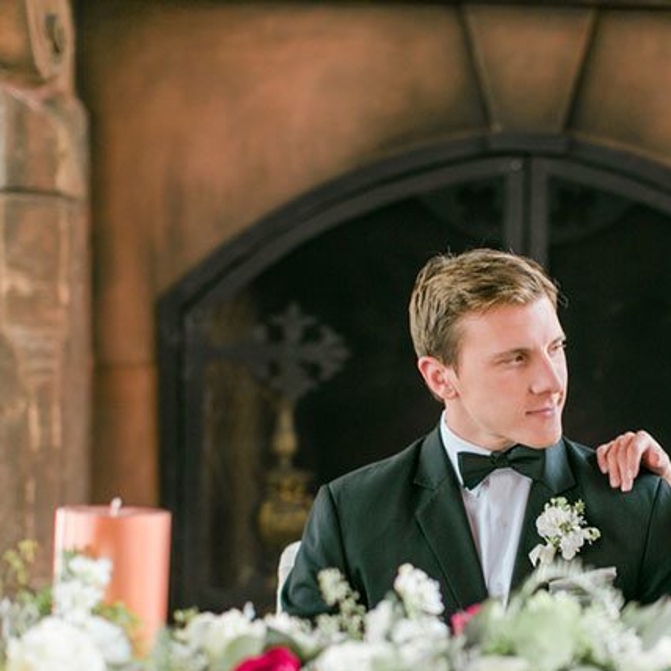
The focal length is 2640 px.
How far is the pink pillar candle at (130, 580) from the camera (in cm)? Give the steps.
Opposite edges: (138, 506), (139, 654)
Real span ≈ 14.4 cm
Span in pixels = √((139 - 138)² + (654 - 506)²) = 148 px
Distance = focal length · real span / span in pixels = 2640 · 14.4 / 148 = 256.9 cm
